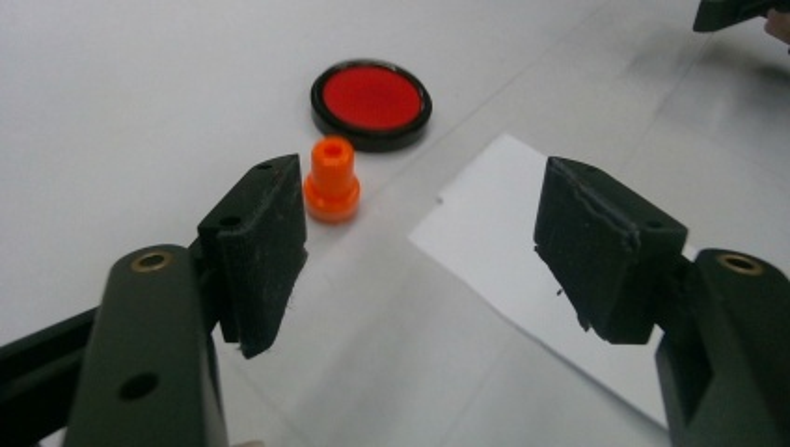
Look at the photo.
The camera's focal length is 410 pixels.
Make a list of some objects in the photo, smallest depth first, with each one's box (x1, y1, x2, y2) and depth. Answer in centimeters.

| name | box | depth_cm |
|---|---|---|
| orange plastic peg | [304, 136, 361, 224] | 17.7 |
| white paper sheet | [410, 134, 665, 427] | 20.1 |
| red black round disc | [311, 60, 432, 153] | 22.5 |

